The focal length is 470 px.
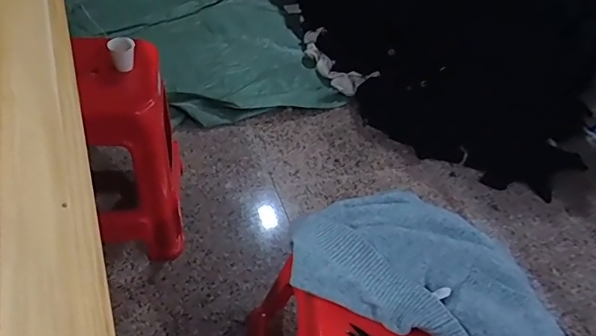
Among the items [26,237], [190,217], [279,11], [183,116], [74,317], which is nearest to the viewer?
[74,317]

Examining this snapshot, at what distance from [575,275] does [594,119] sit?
902 millimetres

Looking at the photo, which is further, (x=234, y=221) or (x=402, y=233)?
(x=234, y=221)

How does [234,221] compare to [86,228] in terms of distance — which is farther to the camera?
[234,221]

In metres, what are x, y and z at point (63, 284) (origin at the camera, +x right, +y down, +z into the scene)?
(-0.255, 0.126, 0.479)

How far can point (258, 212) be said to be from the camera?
4.877 ft

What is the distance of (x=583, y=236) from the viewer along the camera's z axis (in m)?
1.715

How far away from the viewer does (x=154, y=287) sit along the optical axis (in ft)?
4.100

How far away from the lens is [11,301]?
45.4cm

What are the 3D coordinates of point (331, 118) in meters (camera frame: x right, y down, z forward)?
(0.123, -0.191, 1.865)

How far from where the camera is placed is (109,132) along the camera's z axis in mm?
1034

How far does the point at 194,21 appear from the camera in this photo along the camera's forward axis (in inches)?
77.43

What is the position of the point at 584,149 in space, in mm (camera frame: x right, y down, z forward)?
(1126, -71, 2032)

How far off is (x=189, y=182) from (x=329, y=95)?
72.7 centimetres

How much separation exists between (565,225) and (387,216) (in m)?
1.182

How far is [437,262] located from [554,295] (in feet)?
3.061

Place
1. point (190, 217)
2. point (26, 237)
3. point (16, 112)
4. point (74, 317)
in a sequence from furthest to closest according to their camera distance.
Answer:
point (190, 217), point (16, 112), point (26, 237), point (74, 317)

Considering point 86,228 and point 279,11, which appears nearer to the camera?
point 86,228

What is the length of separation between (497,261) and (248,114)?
1154mm

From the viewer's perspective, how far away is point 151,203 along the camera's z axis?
45.86 inches

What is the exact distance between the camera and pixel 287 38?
221.2 cm

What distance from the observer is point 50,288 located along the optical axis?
473 mm

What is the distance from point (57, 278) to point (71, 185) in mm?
133
